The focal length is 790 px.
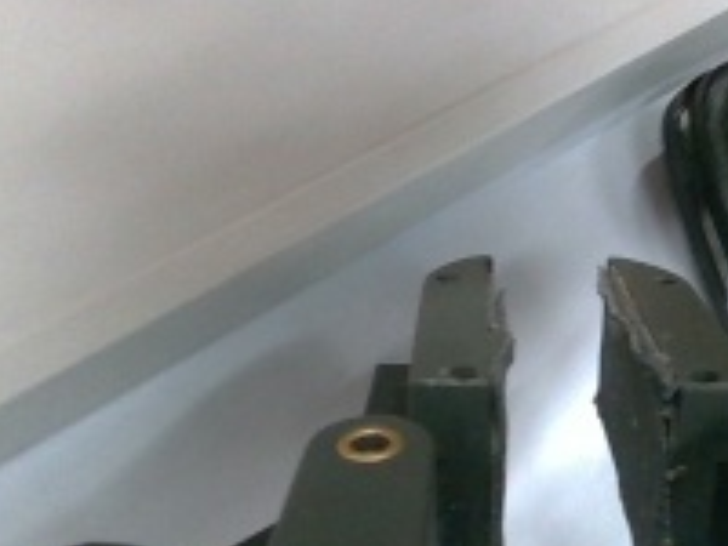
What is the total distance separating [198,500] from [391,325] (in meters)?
0.041

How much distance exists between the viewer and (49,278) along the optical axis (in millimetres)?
136

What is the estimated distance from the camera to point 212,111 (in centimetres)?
15.3

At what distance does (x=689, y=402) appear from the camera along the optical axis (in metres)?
0.073

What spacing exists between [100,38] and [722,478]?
0.141 metres

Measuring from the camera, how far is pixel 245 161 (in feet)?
0.478

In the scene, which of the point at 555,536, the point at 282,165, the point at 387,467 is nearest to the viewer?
the point at 387,467

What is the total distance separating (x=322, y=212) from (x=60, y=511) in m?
0.060

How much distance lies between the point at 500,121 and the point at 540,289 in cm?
3.2

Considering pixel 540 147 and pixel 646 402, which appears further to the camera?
pixel 540 147

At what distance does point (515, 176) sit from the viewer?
5.97 inches

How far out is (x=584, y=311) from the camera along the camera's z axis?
0.444ft

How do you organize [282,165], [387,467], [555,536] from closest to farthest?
1. [387,467]
2. [555,536]
3. [282,165]

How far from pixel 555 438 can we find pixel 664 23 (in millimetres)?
91

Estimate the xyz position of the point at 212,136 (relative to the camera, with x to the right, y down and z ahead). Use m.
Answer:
(-0.026, -0.024, 0.149)

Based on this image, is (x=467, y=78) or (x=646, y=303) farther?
(x=467, y=78)

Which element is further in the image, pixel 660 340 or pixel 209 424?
pixel 209 424

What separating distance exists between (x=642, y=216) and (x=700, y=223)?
0.017 metres

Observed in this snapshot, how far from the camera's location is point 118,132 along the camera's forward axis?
0.496 ft

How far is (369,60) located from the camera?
15.9cm

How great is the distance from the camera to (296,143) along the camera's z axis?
0.147 meters

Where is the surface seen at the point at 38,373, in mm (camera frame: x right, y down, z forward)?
(-46, 15, 123)

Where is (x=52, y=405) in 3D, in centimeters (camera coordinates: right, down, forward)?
(-4.5, 2.0, 12.5)
